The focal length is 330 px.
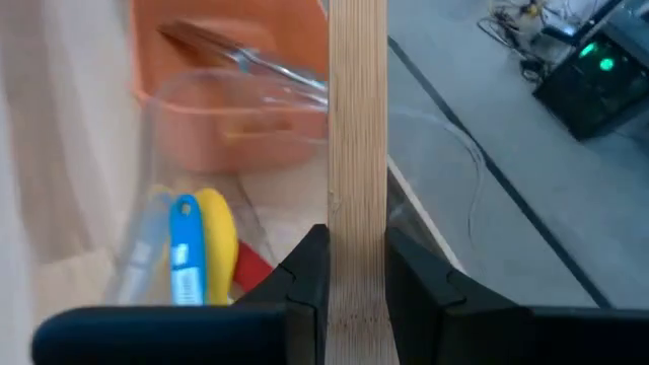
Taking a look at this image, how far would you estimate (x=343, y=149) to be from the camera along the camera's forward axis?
0.104 m

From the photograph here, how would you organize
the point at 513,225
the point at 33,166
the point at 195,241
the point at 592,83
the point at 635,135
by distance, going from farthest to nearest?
the point at 635,135
the point at 592,83
the point at 513,225
the point at 33,166
the point at 195,241

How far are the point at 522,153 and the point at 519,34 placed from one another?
1.452 metres

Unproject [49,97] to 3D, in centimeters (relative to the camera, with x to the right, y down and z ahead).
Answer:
(-20.4, -6.4, 24.3)

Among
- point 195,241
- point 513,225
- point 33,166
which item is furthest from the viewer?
point 513,225

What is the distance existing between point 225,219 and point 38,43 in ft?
0.758

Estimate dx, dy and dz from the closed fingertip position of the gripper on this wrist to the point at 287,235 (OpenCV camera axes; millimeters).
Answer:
(-37, 19, 132)

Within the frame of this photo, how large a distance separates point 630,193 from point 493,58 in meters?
1.273

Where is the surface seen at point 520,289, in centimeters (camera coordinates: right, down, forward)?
(83.6, 44.7, 139.6)

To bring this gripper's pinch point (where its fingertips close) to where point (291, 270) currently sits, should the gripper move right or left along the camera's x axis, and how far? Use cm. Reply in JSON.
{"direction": "left", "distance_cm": 1.8}

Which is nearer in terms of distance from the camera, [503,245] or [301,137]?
[301,137]

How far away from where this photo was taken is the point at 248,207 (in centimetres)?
24.4

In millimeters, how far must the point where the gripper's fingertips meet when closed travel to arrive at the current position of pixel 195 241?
106

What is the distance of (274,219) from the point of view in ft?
0.804

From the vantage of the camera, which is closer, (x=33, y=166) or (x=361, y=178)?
(x=361, y=178)

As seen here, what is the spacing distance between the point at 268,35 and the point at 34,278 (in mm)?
282

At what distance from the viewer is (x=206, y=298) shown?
0.173 meters

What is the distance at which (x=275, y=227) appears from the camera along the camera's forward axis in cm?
24.2

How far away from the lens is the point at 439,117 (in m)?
1.934

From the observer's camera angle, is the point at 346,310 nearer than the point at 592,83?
Yes

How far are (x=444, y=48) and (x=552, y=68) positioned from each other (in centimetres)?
93.0

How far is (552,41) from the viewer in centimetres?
280.6

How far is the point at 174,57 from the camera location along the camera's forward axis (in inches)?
11.75

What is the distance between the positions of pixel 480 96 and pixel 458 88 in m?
0.158

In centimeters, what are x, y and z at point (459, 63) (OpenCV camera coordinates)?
(95.3, -85.1, 231.0)

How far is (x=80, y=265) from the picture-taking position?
192 mm

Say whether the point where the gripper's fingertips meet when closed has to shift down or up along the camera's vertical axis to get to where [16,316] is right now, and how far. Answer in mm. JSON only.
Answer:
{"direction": "down", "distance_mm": 51}
